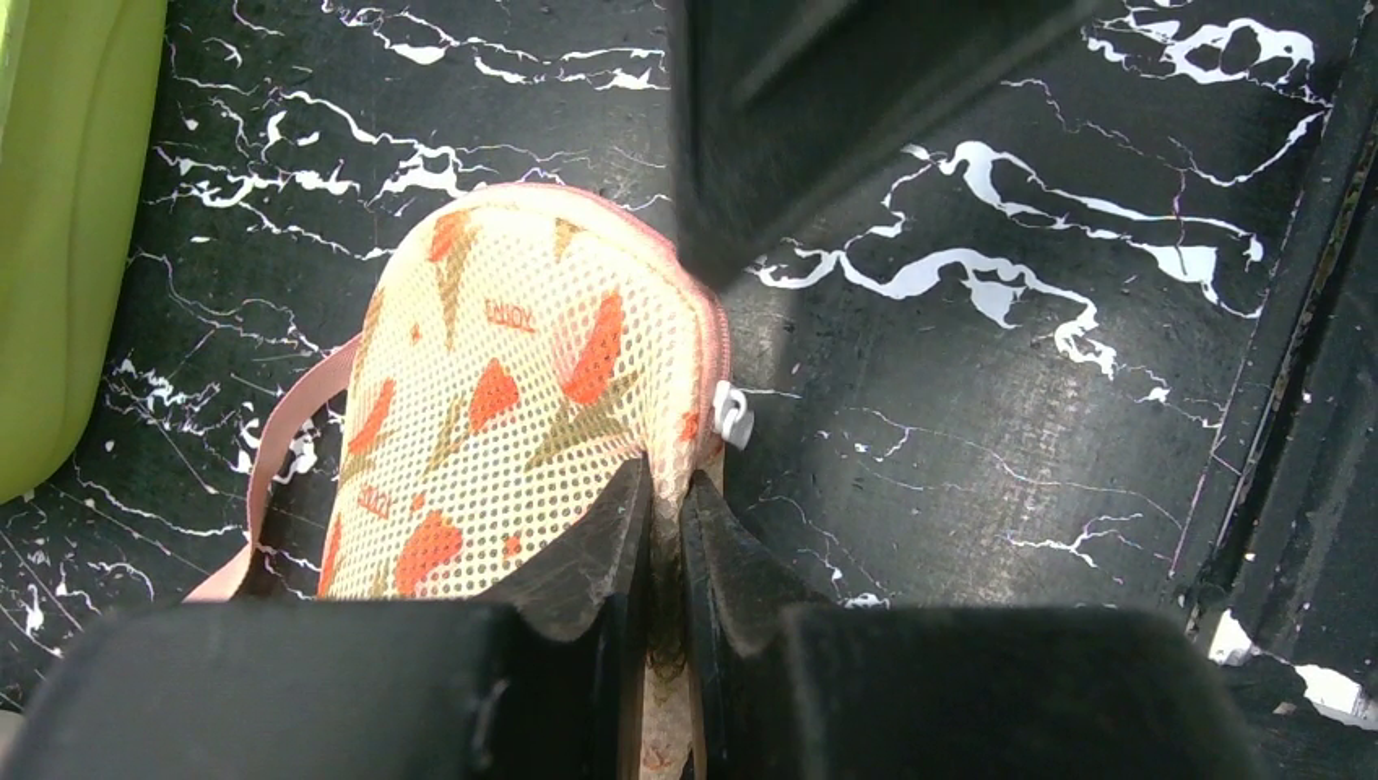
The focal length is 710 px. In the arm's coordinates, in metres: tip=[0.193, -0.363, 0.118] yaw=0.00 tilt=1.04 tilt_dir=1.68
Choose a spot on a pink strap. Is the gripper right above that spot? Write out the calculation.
Pink strap: at (322, 382)
Going straight down, the gripper lands at: (727, 495)
Gap right in the picture ≈ -0.164 m
Gap up in the picture ≈ 0.045 m
Picture right, in the arm's axes = (cos(yaw), sin(yaw)) = (cos(0.00), sin(0.00)) = (1.000, 0.000)
Picture up, in the arm's axes = (-sin(yaw), cos(yaw)) = (0.000, 1.000)
Move = gap right × picture right + gap up × picture up = -0.164 × (1.000, 0.000) + 0.045 × (0.000, 1.000) = (-0.164, 0.045) m
Goal = tip + move = (0.193, -0.363) + (-0.164, 0.045) = (0.029, -0.318) m
Length of the move = √((-0.164)² + 0.045²) = 0.170 m
Lined up (within 0.02 m)? 0.170 ≥ 0.02, so no
